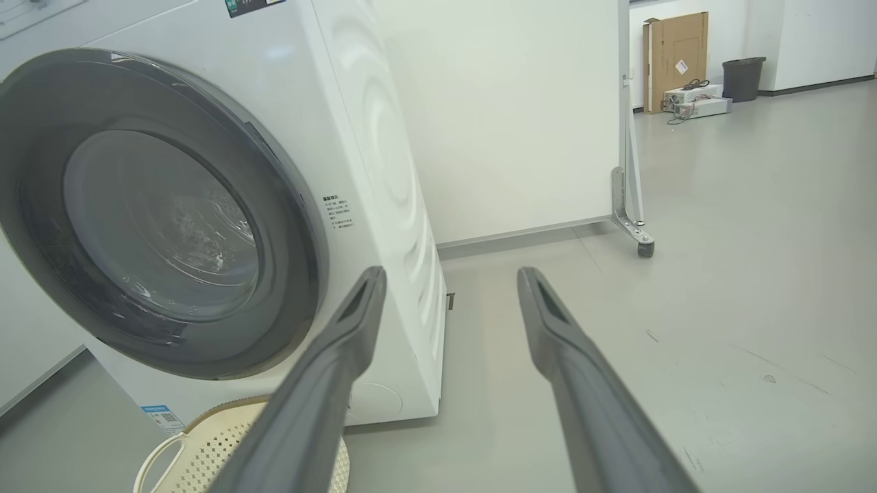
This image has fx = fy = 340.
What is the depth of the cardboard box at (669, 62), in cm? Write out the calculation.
Real span: about 52.6 cm
Edges: (643, 62), (706, 62)
Span in the image = 706 - 643 = 63 px
Distance from the camera = focal length * real span / span in the image = 340 * 52.6 / 63 = 283.9 cm
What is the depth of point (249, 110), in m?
0.375
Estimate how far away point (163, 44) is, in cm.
35.0
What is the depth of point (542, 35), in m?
0.855
